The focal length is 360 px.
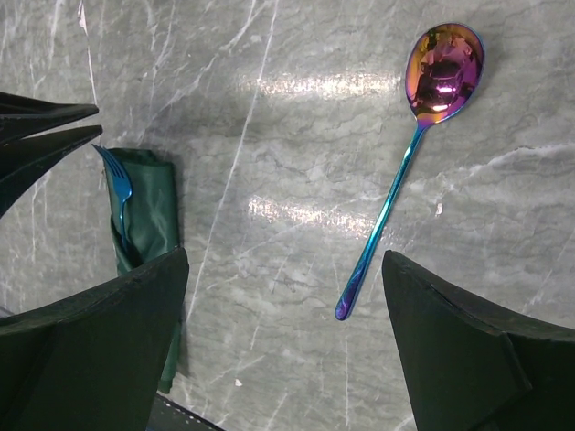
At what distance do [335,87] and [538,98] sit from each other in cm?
11.6

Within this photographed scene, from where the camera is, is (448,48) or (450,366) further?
(448,48)

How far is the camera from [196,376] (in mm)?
393

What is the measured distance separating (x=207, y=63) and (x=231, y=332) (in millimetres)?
242

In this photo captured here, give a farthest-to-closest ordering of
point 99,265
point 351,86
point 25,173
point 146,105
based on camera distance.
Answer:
point 99,265 → point 146,105 → point 25,173 → point 351,86

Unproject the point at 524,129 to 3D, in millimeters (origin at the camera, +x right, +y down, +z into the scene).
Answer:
(129, -47, 191)

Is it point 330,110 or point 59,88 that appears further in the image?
point 59,88

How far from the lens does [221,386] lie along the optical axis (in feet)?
1.234

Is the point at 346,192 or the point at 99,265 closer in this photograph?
the point at 346,192

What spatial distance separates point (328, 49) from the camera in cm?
23.5

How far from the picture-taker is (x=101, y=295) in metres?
0.096

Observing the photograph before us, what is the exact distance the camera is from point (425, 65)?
185 millimetres

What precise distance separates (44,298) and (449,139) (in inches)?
23.08

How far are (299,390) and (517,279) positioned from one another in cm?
20.6

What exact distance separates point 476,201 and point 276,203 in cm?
14.2

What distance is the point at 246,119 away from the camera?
280 mm

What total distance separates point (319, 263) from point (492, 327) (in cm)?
20.9

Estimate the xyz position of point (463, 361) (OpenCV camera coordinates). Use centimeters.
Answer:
(3.8, 3.2, 7.6)

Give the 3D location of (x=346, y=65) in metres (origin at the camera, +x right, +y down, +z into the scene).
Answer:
(0.039, -0.097, 0.231)

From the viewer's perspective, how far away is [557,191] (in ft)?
0.625

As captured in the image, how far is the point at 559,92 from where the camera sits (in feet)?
0.590

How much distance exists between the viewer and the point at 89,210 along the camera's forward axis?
42.0cm

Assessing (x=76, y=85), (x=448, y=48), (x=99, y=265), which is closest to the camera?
(x=448, y=48)
